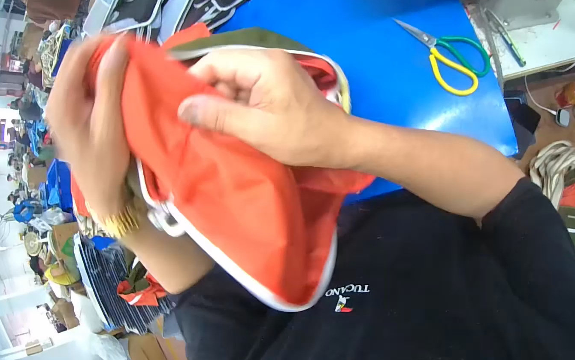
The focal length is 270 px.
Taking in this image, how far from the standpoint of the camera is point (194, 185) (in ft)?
0.615

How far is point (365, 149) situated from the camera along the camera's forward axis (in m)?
0.199

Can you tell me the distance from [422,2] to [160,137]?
1.657ft

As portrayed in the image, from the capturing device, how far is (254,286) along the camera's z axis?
0.179 m

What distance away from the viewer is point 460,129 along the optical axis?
378 millimetres

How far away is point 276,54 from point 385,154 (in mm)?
115

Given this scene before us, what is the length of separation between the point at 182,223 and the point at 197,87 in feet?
0.326

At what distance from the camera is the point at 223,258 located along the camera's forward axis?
180mm

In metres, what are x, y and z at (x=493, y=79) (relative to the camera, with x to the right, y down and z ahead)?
(0.346, -0.169, 0.323)

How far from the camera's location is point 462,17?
0.331 meters

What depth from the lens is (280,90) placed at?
0.164 m

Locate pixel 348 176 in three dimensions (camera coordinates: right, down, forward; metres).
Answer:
(0.076, -0.004, 0.324)

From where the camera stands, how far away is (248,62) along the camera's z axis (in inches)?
6.27

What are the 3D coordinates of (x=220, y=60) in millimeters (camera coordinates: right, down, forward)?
(-47, -79, 161)

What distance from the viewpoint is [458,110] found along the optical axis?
373mm
